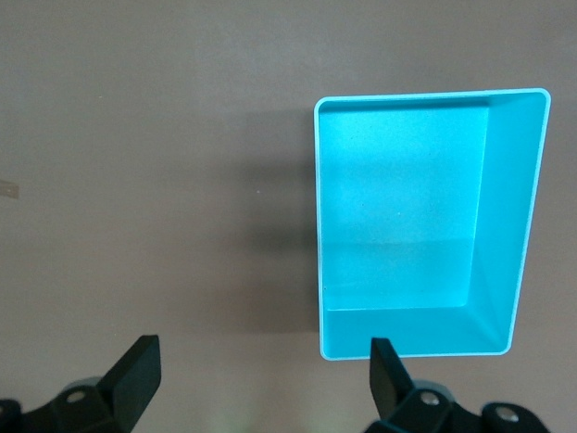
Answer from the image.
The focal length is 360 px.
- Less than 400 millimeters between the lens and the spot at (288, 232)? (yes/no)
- no
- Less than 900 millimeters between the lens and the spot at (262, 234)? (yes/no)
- yes
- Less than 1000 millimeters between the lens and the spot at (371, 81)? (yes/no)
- yes
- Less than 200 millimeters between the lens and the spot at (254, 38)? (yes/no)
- no
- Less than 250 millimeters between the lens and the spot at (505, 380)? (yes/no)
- no
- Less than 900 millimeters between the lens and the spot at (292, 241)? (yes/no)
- yes
